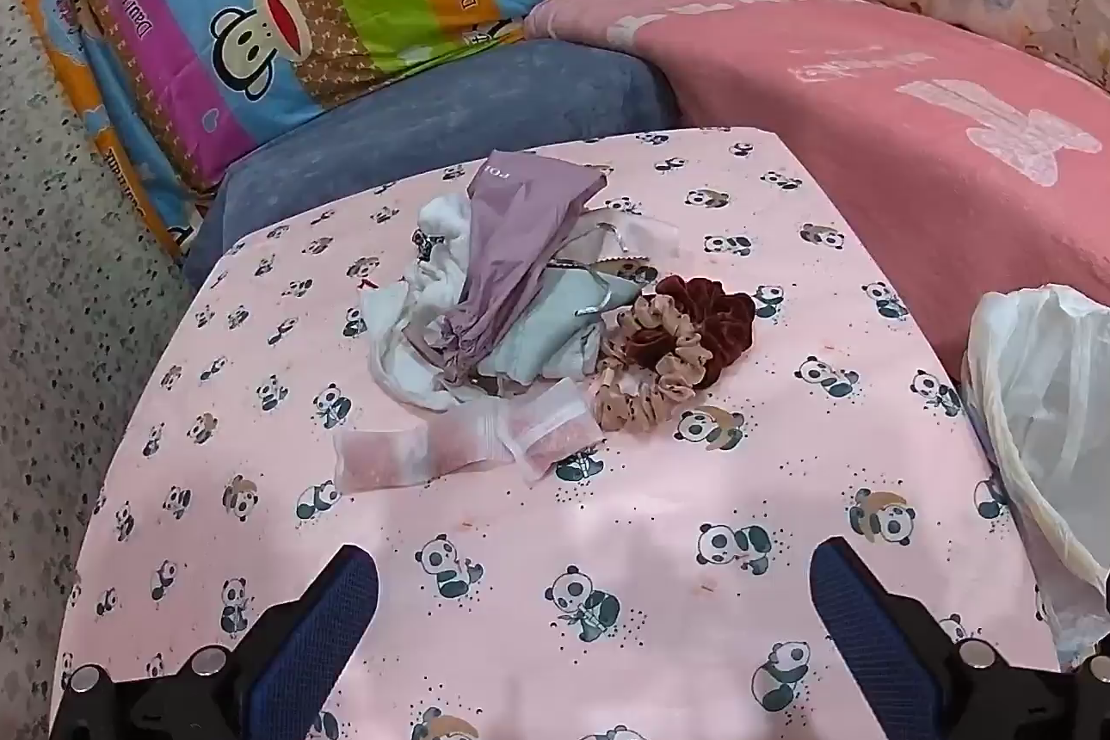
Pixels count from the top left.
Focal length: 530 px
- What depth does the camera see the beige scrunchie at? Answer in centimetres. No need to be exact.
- 26 cm.
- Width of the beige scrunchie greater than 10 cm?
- No.
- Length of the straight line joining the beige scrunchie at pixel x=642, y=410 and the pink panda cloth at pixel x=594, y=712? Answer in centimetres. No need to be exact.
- 15 cm.
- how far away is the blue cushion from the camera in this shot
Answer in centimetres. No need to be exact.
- 70 cm.
